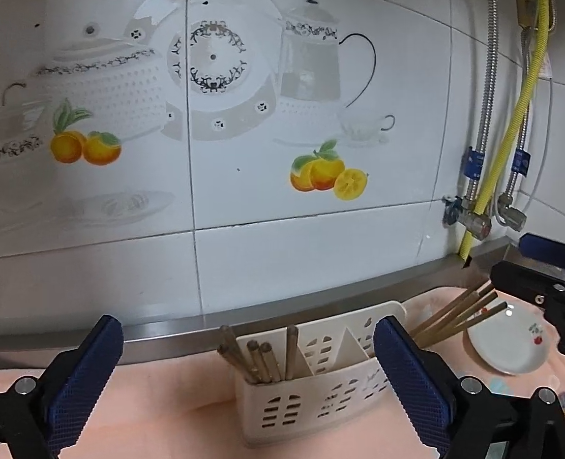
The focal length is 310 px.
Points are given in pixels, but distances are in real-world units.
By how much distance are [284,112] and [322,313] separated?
0.243 metres

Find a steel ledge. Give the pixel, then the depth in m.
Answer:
(296, 309), 0.371 m

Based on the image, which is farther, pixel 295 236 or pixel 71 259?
pixel 295 236

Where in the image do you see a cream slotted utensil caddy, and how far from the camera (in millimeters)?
(317, 390), 263 millimeters

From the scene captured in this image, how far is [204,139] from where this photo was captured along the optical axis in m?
0.263

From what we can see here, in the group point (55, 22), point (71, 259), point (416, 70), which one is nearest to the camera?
point (55, 22)

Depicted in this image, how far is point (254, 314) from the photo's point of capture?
1.167 feet

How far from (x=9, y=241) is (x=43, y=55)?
18.1cm

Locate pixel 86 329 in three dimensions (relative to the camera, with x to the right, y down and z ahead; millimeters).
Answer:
(-221, 116, 295)

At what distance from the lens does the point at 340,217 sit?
1.191 ft

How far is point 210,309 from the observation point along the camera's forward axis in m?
0.349

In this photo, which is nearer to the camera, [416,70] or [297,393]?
[297,393]

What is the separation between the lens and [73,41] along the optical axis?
17.8 cm

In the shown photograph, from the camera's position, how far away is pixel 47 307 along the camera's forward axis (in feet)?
0.868

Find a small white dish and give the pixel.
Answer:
(507, 344)

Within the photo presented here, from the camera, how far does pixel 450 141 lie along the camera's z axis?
0.385m

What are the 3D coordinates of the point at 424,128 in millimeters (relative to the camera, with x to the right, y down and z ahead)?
(184, -127, 357)

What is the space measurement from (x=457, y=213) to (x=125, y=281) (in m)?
0.462

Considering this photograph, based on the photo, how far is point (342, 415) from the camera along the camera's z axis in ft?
1.047

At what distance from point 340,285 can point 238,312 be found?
0.474 feet
